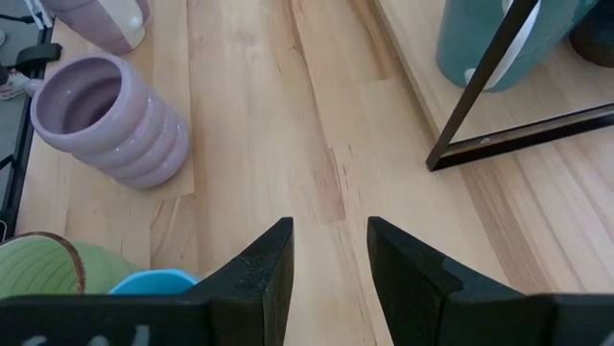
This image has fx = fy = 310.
Q1. If a banner gradually covered the image from the top down, which of the ringed purple mug at pixel 86,111 or the blue mug at pixel 472,19 would be hidden first?
(A) the blue mug
(B) the ringed purple mug
A1. A

Q2. Splitting the image down the middle, would the left piece hold less or more of the blue mug at pixel 472,19 than the right piece?
(A) more
(B) less
A2. B

Q3. Looking at the front of a transparency of this image, is the blue mug at pixel 472,19 on the right or left of the ringed purple mug at pixel 86,111?
(A) left
(B) right
A3. B

Q4. With y growing downward, would a filter keeping objects whose y is greater than the y of the blue mug at pixel 472,19 keep the ringed purple mug at pixel 86,111?
(A) no
(B) yes
A4. B

